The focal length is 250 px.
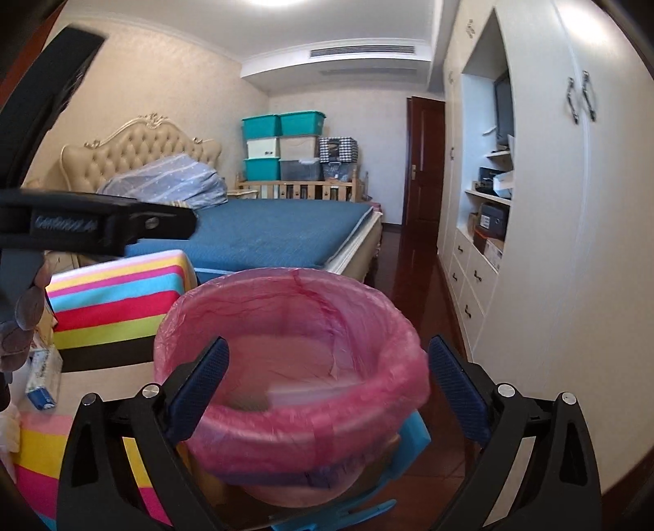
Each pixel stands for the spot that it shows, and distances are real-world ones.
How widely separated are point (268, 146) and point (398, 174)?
2012 mm

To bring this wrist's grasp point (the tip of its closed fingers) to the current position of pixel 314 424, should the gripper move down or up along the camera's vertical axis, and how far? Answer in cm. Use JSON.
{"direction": "down", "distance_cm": 5.0}

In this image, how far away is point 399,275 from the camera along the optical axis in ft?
7.583

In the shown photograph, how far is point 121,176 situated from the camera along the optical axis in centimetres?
132.8

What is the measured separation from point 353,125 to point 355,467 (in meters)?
4.207

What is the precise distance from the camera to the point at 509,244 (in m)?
0.776

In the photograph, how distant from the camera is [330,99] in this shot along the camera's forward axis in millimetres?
3460

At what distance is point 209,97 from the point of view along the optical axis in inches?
96.14

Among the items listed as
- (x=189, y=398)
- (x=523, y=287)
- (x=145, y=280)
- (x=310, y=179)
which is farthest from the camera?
(x=310, y=179)

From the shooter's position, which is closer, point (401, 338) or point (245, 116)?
point (401, 338)

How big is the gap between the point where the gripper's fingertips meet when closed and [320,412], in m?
0.048

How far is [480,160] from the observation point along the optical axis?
153.2 centimetres

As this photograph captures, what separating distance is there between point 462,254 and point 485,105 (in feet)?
3.959

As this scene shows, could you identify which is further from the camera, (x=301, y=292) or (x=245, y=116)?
(x=245, y=116)

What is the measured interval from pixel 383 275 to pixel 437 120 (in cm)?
258.6

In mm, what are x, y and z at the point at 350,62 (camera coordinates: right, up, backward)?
(296, 2848, -2585)

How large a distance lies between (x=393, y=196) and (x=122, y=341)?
158.20 inches

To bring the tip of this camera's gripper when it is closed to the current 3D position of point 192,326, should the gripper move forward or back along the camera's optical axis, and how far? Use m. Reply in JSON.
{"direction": "forward", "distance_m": 0.096}

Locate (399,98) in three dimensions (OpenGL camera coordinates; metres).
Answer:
(1.107, 2.675, -3.160)

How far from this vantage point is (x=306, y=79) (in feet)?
10.498

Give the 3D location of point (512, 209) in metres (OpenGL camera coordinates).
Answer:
(0.695, 0.230, -0.748)

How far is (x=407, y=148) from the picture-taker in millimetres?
3400

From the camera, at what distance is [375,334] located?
27.3 centimetres

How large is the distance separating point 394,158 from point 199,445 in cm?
407.9

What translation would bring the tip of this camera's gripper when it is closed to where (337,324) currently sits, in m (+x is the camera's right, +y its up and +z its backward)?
(0.009, -0.031, -0.181)

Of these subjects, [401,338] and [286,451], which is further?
[401,338]

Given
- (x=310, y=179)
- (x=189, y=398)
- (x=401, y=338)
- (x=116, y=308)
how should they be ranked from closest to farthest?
1. (x=189, y=398)
2. (x=401, y=338)
3. (x=116, y=308)
4. (x=310, y=179)
